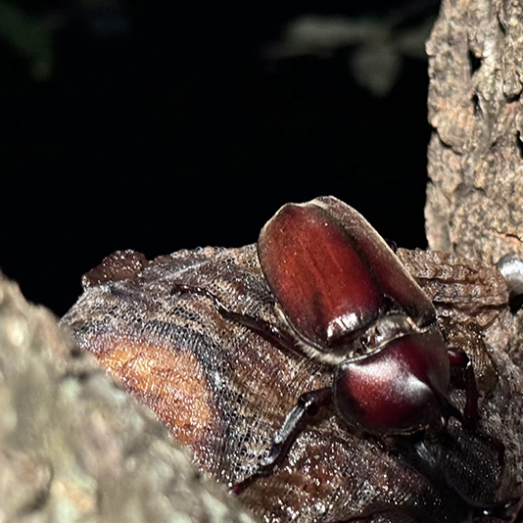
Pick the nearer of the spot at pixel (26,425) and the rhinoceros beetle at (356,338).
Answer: spot at pixel (26,425)
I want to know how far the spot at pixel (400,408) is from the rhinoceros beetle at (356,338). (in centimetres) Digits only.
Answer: 1.7
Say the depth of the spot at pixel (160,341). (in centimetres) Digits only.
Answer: 17.9
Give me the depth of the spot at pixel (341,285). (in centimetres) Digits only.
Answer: 19.8
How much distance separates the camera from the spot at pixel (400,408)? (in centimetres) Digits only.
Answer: 18.8
